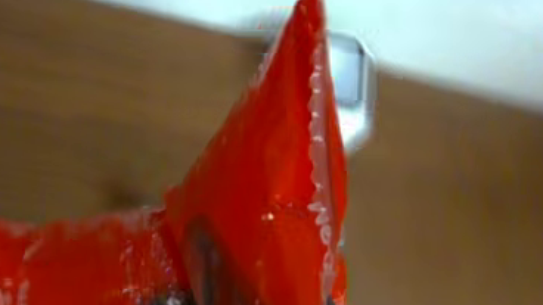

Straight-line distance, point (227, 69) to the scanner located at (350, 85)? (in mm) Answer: I'd say 150mm.
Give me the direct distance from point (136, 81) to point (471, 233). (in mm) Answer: About 481mm apart.
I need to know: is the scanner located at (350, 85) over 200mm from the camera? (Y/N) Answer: Y
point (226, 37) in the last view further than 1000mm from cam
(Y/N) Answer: N
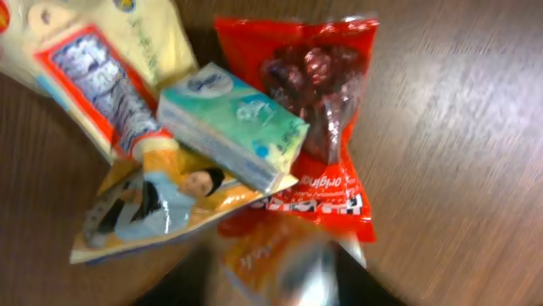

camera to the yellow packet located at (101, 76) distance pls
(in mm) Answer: Around 135mm.
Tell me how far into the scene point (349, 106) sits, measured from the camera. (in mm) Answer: That's 161mm.
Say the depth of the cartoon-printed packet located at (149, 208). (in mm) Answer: Roughly 122mm.
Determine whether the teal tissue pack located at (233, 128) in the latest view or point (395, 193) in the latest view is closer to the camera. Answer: The teal tissue pack located at (233, 128) in the latest view is closest.
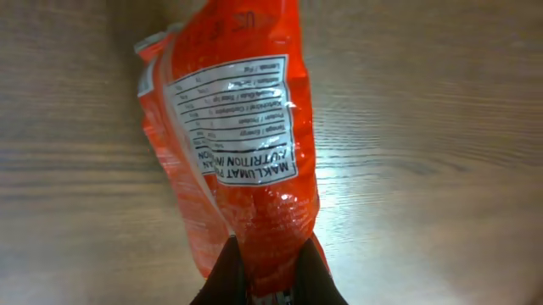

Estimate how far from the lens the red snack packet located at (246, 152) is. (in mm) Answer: That's 69mm.
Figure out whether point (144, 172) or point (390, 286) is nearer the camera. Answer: I'd say point (144, 172).
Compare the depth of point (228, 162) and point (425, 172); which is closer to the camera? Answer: Point (228, 162) is the nearer one.
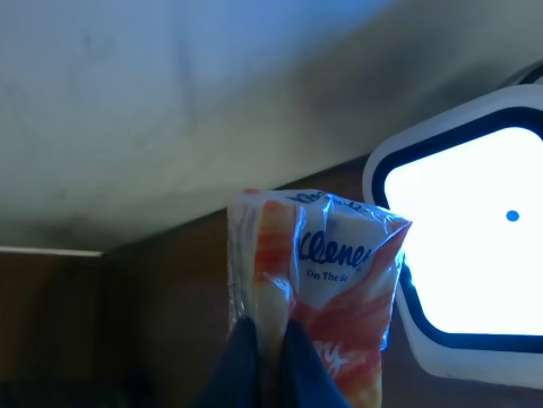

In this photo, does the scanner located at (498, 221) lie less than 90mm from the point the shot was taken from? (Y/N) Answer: N
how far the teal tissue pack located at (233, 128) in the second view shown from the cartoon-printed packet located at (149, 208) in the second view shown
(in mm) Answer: Best guess: 52mm.
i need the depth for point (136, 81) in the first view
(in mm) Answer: The camera is 529mm from point (136, 81) in the first view.
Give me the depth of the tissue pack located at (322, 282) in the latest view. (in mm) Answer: Roughly 92mm.
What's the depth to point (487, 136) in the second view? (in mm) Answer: It's about 234mm away.
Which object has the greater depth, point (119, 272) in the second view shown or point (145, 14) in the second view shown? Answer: Point (119, 272) in the second view shown is more distant.
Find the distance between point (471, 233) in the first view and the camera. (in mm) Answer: 660mm or so.
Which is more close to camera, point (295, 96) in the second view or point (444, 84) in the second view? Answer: Closer: point (295, 96) in the second view
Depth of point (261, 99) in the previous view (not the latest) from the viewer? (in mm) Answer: Around 68mm.
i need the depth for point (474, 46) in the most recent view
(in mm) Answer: Maybe 178mm.
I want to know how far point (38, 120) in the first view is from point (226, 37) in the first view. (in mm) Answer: 247mm or so.
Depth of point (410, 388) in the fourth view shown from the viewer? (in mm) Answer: Around 229mm.
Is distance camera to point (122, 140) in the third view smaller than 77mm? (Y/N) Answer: N
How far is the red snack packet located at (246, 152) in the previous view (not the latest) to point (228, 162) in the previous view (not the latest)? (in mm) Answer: Roughly 6mm.
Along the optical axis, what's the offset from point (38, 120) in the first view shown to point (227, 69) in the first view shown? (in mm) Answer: Point (227, 69) in the first view shown sits 117mm further back.
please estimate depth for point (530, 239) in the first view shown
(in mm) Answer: 705mm, roughly.
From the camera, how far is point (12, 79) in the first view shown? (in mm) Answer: Somewhere near 472mm.
